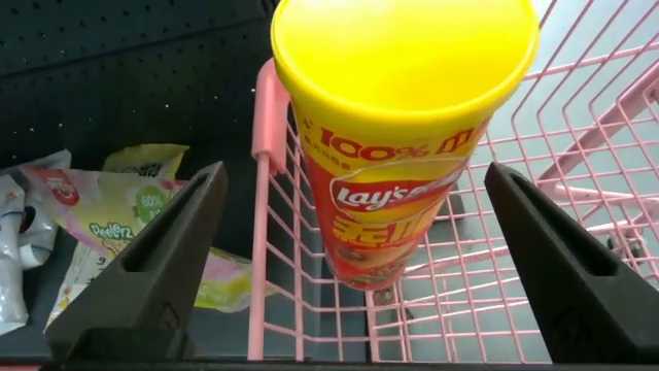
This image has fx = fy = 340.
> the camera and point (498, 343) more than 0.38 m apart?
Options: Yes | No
Yes
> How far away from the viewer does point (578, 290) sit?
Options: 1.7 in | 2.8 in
2.8 in
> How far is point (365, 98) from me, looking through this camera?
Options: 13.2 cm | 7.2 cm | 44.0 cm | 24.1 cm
7.2 cm
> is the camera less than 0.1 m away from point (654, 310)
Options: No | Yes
Yes
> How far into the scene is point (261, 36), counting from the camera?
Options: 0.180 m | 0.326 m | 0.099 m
0.326 m
